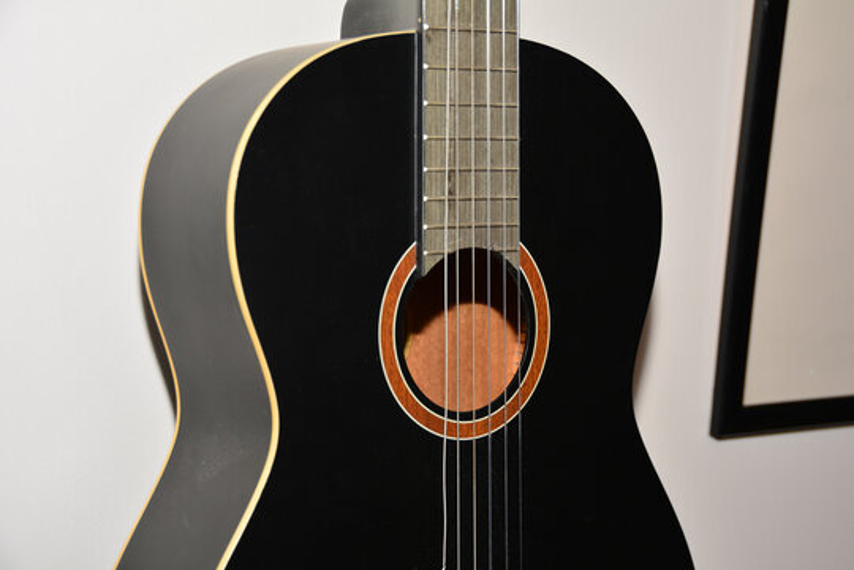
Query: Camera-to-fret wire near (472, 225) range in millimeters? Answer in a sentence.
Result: The range from the camera to the fret wire near (472, 225) is 867 millimeters.
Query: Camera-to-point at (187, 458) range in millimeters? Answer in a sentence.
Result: The range from the camera to the point at (187, 458) is 882 millimeters.
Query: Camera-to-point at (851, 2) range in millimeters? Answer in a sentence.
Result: The range from the camera to the point at (851, 2) is 1155 millimeters.
